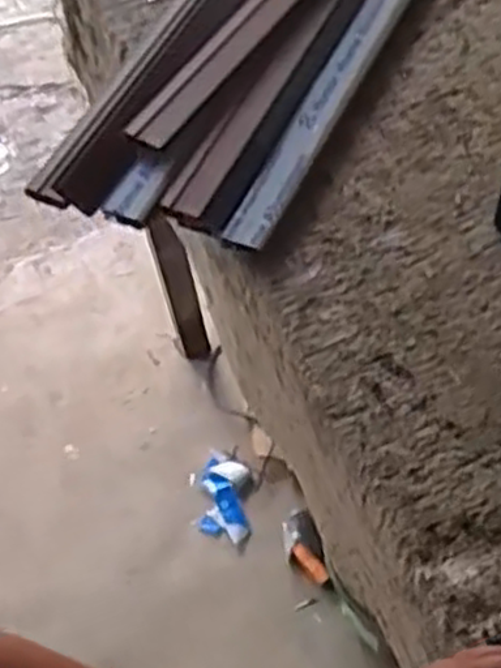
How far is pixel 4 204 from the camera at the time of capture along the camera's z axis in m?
2.174

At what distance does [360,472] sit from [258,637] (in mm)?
868

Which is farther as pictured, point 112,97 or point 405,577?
point 112,97

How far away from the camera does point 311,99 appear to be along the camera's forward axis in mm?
829

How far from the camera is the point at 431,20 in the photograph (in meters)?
0.903

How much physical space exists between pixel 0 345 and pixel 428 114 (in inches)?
45.27

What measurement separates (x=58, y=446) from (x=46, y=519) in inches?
6.53

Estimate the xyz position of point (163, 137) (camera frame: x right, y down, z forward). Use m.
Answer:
(-0.073, -0.166, 0.789)

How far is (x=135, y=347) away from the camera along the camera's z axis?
1.728 m

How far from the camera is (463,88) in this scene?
850 millimetres

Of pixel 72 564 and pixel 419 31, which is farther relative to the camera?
pixel 72 564

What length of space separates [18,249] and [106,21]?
1100mm

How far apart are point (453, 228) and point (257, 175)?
0.175m

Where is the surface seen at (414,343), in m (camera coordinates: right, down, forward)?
(0.131, 0.008, 0.696)

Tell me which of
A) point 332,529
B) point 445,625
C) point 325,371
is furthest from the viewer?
point 332,529

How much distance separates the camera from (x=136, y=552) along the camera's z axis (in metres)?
1.476

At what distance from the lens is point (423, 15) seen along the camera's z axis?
90.5cm

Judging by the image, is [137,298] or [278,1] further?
[137,298]

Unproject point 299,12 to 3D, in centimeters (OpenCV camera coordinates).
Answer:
(4.9, -30.2, 87.3)

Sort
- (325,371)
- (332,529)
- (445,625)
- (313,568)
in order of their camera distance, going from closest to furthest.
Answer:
(445,625), (325,371), (332,529), (313,568)

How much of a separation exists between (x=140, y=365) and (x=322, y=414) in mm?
1069

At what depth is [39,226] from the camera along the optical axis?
2118 mm

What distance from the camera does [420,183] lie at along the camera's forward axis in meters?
0.791
